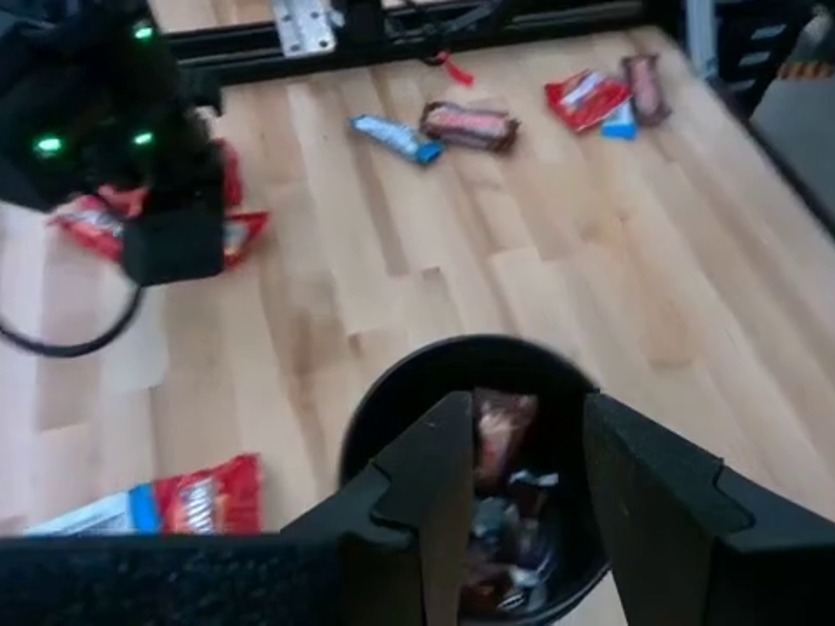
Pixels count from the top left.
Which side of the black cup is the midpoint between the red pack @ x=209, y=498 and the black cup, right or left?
Left.
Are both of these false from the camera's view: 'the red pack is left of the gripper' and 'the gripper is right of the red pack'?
No.
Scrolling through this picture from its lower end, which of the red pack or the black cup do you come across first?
The red pack.
